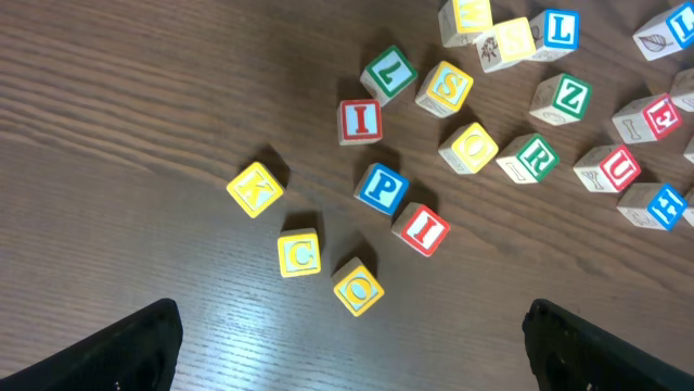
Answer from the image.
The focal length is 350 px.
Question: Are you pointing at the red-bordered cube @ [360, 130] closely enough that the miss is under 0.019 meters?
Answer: Yep.

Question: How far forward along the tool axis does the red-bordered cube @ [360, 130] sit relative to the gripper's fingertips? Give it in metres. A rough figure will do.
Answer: It's 0.19 meters.

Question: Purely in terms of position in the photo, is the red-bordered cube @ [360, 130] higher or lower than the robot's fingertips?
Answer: In the photo, the red-bordered cube @ [360, 130] appears higher than the robot's fingertips.

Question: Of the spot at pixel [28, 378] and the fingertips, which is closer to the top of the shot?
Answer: The fingertips are nearer the top of the shot than the spot at pixel [28, 378].

